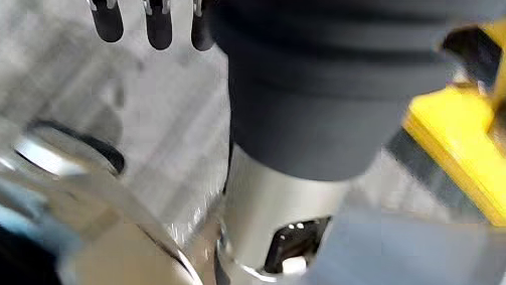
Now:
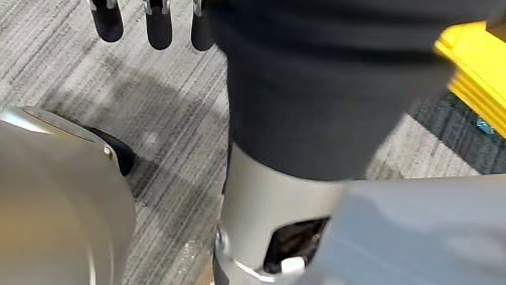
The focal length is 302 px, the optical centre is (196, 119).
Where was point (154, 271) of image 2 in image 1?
hidden
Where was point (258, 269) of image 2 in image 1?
on the gripper
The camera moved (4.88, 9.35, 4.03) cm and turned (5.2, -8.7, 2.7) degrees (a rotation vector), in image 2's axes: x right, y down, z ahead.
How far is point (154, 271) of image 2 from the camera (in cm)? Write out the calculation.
In image 1: hidden, so can't triangulate
Depth by eye ≈ 50.1 cm
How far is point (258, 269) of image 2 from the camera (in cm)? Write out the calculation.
In image 1: it moves with the camera, so can't triangulate
Depth by eye ≈ 9.4 cm
